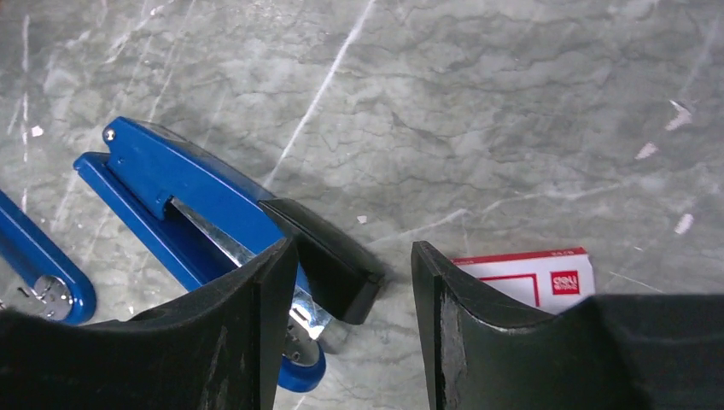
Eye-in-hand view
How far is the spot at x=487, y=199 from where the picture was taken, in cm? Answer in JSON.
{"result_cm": 16}
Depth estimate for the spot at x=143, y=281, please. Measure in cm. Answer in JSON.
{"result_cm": 21}
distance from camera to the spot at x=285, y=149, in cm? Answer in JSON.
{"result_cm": 18}
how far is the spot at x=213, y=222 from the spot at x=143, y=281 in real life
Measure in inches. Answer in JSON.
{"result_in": 3}
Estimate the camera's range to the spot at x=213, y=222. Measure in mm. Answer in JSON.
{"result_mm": 163}
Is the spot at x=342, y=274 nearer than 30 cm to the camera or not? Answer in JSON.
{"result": true}
